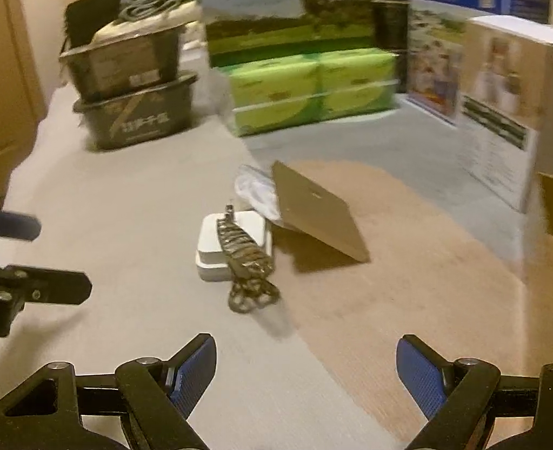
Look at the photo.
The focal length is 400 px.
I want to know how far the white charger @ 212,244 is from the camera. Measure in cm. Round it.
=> Around 33 centimetres
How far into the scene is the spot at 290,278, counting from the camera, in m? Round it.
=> Around 0.32 metres
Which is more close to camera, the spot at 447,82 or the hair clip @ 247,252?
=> The hair clip @ 247,252
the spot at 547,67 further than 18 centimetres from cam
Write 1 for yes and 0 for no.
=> 1
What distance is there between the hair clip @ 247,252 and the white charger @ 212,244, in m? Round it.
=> Around 0.04 metres
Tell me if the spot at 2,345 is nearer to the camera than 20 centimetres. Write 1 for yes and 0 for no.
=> 0
